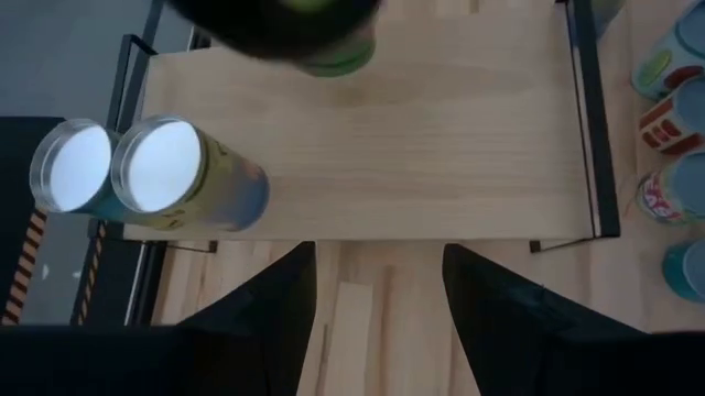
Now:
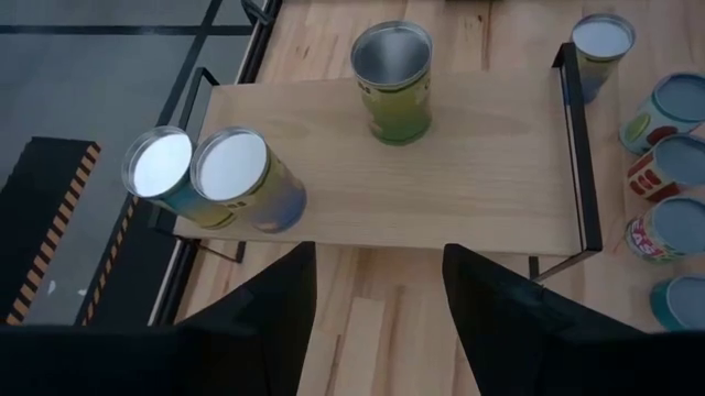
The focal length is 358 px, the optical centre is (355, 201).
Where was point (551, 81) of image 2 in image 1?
[555, 20]
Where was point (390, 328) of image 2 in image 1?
[381, 313]
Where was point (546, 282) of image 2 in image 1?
[548, 256]
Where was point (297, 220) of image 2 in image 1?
[261, 215]
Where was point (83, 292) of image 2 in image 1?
[77, 274]
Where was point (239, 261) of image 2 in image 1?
[213, 251]
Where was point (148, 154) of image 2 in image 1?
[62, 156]
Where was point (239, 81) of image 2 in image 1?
[192, 45]
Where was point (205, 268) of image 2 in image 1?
[178, 261]
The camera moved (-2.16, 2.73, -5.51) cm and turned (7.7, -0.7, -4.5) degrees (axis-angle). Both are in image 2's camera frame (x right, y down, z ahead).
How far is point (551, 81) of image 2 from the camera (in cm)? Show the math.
Match in image 1: (555, 20)
Lens distortion: small
Without the rotation = (555, 20) rotated by (-7.7, 0.7, 4.5) degrees = (561, 91)
Disparity in x = 561 − 551 = 10 px
Pixels from centre = 561 − 355 = 206 px
Depth = (focal length × move right − pixels from centre × move ahead) ÷ disparity = (358 × (-2.16) − 206 × (-5.51)) ÷ 10 = (-773.28 − (-1135.06)) ÷ 10 = 361.78 ÷ 10 = 36.2 cm
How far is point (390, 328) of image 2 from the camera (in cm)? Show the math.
Match in image 1: (381, 313)
Lens distortion: small
Without the rotation = (381, 313) rotated by (-7.7, 0.7, 4.5) degrees = (376, 371)
Disparity in y = 371 − 328 = 43 px
Pixels from centre = 371 − 201 = 170 px
Depth = (focal length × move down − pixels from centre × move ahead) ÷ disparity = (358 × 2.73 − 170 × (-5.51)) ÷ 43 = (977.34 − (-936.7)) ÷ 43 = 1914.04 ÷ 43 = 44.5 cm
